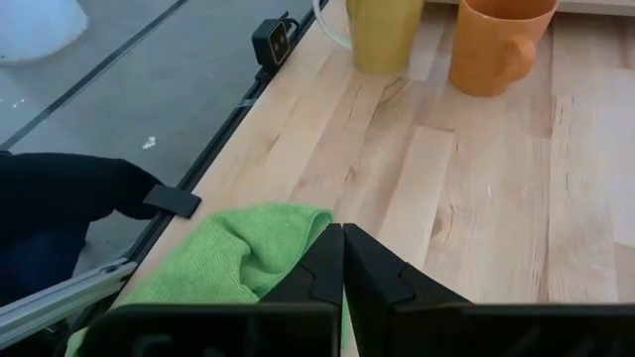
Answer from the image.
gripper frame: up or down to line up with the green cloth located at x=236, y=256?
down
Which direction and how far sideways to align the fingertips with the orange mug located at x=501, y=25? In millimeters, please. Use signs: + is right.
+171
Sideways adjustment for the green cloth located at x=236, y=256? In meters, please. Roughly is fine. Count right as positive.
-0.07
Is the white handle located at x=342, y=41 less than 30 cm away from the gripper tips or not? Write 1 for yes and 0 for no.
0
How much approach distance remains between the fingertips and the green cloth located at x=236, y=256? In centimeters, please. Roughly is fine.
12
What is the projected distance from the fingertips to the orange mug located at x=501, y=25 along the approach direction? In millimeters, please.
249
